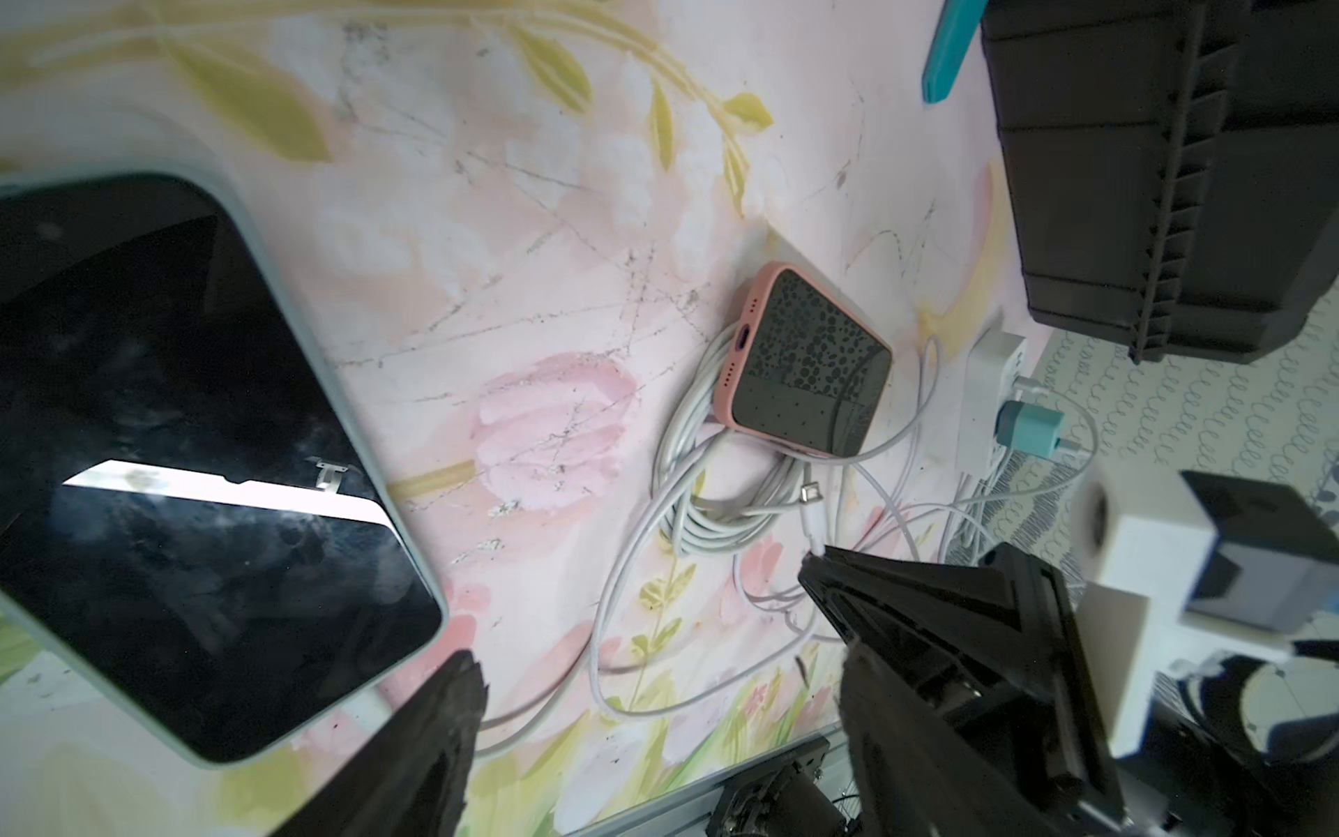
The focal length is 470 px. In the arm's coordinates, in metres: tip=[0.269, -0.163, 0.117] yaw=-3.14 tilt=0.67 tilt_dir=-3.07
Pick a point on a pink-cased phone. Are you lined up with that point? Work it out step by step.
Pink-cased phone: at (755, 306)
Going straight down, the gripper lands at: (480, 454)
Gap right in the image ≈ 0.118 m
Gap up in the image ≈ 0.038 m
Image right, in the arm's axes = (cos(yaw), sin(yaw)) = (cos(-3.14), sin(-3.14)) = (-1.000, -0.002)
Image up, in the arm's axes = (-sin(yaw), cos(yaw)) = (0.002, -1.000)
Move = gap right × image right + gap up × image up = 0.118 × (-1.000, -0.002) + 0.038 × (0.002, -1.000) = (-0.118, -0.038) m
Target = tip + move = (0.269, -0.163) + (-0.118, -0.038) = (0.151, -0.201) m
Distance to move = √((-0.118)² + (-0.038)²) = 0.124 m
Lined up (within 0.02 m)? 0.124 ≥ 0.02, so no
